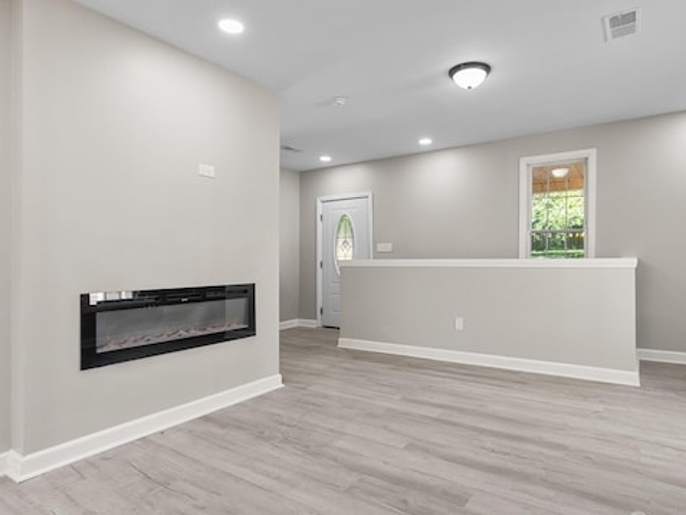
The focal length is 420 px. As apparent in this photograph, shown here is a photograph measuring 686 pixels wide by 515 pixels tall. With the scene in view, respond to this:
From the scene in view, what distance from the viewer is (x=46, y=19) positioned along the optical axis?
2.55 m

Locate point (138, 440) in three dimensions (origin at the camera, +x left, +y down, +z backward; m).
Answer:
(1.26, 1.15, -2.78)

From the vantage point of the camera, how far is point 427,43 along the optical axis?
10.0ft

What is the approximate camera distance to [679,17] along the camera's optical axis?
257 centimetres

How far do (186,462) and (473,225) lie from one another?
14.6ft

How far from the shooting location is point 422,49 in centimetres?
315

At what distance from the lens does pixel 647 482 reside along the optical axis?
1.97 meters

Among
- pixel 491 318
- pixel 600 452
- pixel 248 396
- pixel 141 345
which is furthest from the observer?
pixel 491 318

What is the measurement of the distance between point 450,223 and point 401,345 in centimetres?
193

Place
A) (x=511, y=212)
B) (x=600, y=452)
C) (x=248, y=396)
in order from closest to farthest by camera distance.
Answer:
(x=600, y=452) → (x=248, y=396) → (x=511, y=212)

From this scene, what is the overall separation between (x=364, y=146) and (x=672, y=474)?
16.0 ft

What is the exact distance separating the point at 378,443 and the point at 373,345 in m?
2.72

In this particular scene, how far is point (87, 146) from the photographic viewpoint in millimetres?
2682

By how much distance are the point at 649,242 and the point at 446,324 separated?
2398 mm

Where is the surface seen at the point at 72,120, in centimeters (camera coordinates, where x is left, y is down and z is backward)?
(155, -80, -262)

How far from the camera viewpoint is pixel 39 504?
2.09m

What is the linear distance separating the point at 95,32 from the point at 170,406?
96.2 inches

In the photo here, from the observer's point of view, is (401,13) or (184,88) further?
(184,88)

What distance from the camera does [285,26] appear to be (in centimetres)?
288

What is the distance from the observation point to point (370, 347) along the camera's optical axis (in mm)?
5312

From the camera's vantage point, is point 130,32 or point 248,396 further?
point 248,396

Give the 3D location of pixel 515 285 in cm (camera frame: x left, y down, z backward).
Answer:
(-182, 29, -429)

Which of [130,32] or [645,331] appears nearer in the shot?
[130,32]
